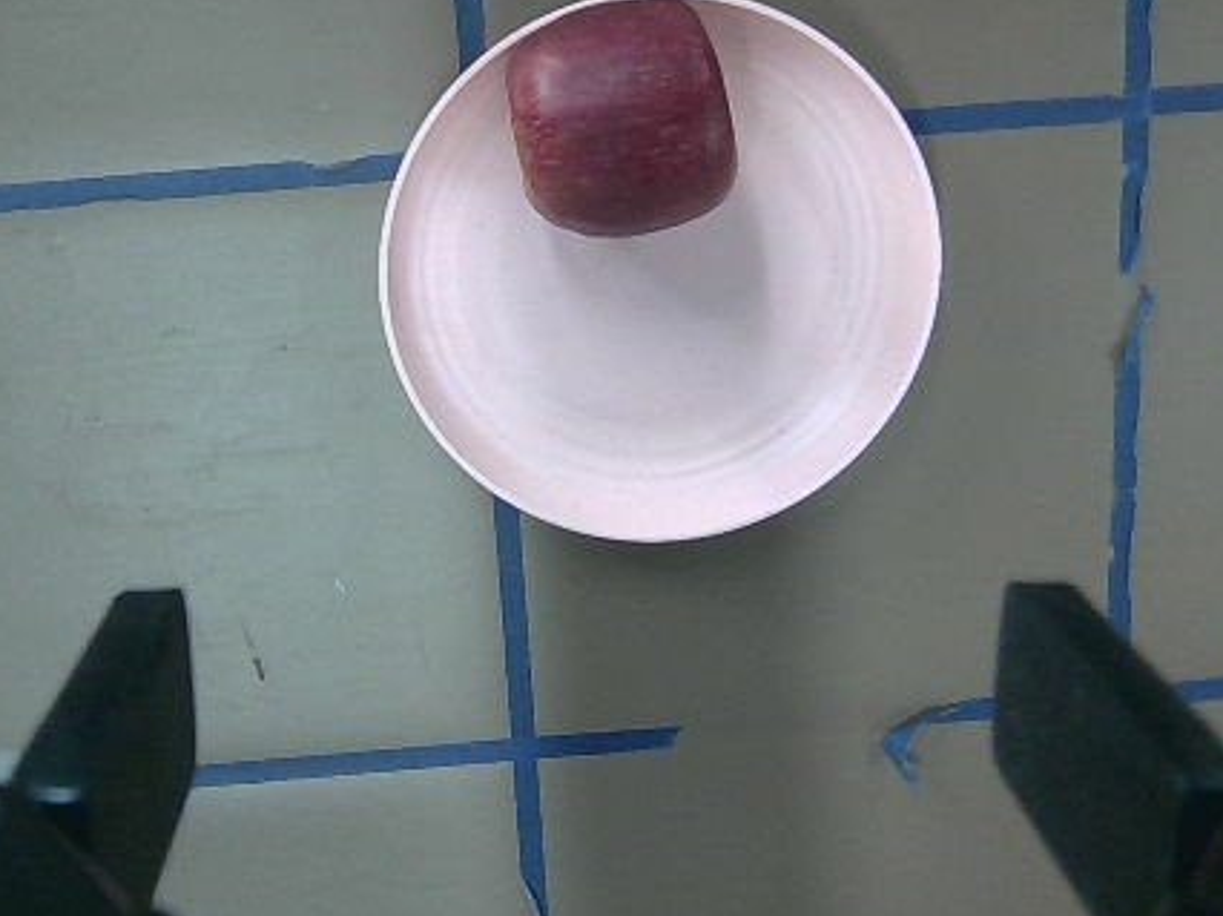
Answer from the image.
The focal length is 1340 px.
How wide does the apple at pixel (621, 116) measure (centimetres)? It measures about 6.5 centimetres.
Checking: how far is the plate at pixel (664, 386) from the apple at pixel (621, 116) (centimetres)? 13.2 centimetres
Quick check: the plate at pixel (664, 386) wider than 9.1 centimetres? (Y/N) Y
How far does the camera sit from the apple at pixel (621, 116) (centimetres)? Its depth is about 40.0 centimetres.
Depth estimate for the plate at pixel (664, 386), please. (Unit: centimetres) Maybe 49.7 centimetres.
